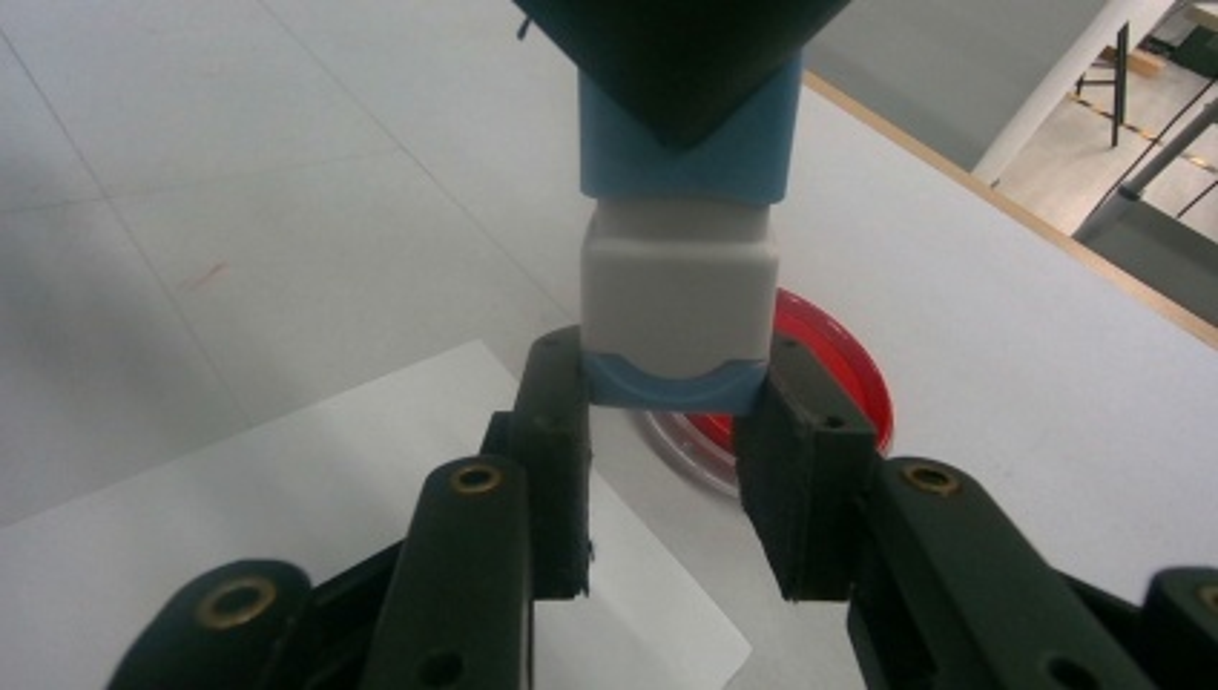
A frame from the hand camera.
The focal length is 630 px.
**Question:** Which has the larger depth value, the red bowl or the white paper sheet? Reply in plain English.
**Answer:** That would be the red bowl.

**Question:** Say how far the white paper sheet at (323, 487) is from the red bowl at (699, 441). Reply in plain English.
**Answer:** Approximately 9.1 cm.

